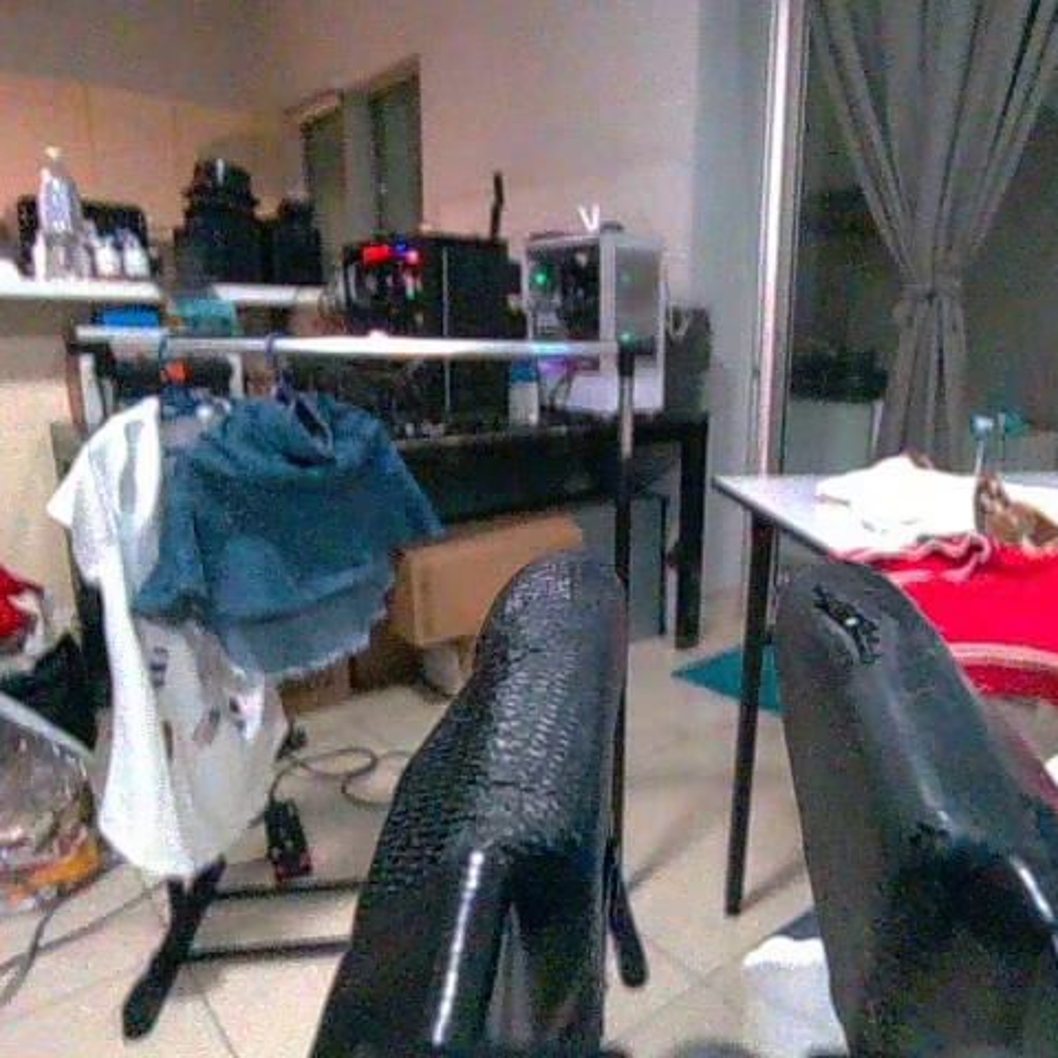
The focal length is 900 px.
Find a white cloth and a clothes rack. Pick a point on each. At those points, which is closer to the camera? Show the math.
White cloth: pixel (199, 726), depth ≈ 114.6 cm
Clothes rack: pixel (192, 898), depth ≈ 131.6 cm
Comparison: 114.6 < 131.6
Closer: white cloth
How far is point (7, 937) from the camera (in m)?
1.28
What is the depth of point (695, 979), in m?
1.29
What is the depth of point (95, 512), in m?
1.01
